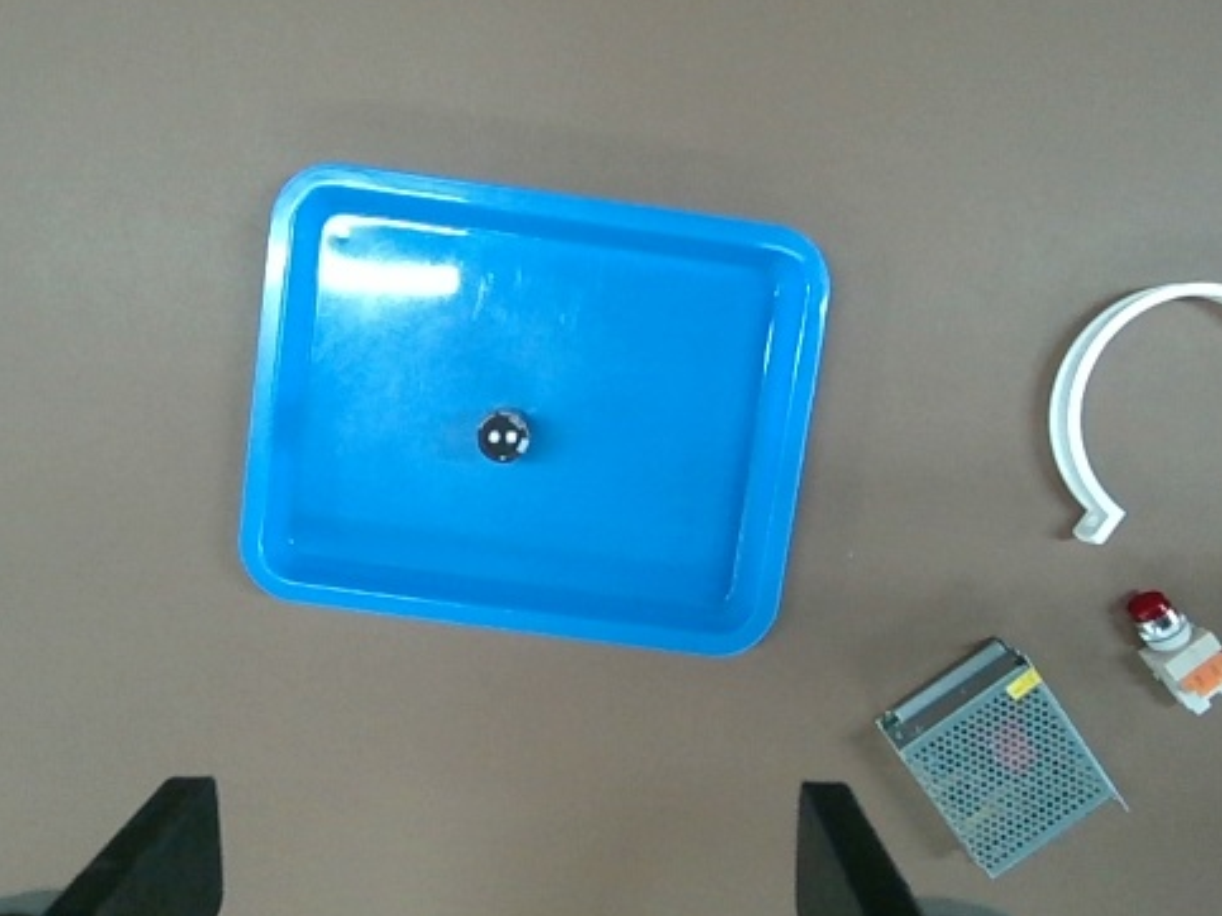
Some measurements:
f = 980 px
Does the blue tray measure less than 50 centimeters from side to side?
yes
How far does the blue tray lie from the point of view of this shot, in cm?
Looks like 61.9 centimeters.
